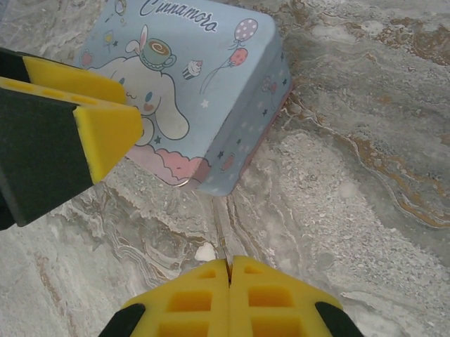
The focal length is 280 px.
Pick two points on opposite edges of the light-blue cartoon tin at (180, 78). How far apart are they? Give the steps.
True span: about 18.3 cm
Endpoints: (92, 30), (268, 127)
Span in pixels = sqrt((268 - 92)^2 + (127 - 30)^2) = 201 px
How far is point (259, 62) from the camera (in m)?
0.17
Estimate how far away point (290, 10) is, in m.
0.26
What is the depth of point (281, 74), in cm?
20.5
